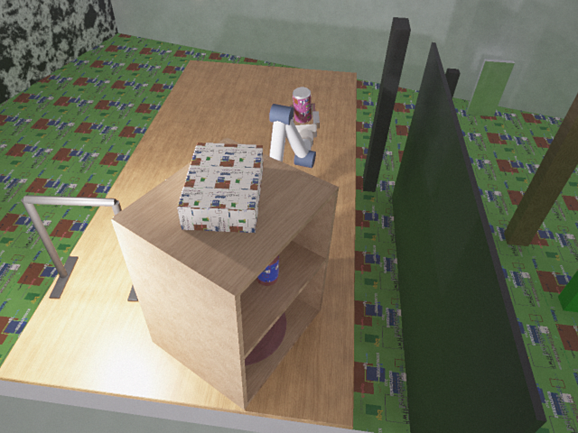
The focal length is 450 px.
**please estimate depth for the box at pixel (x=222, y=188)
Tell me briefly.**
Measured from the camera, the box at pixel (x=222, y=188) is 88.0 centimetres away.

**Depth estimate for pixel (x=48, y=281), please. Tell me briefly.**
Pixel (x=48, y=281) appears at a camera distance of 238.3 centimetres.

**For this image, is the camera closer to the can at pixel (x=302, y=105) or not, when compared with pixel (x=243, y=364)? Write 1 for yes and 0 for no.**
0

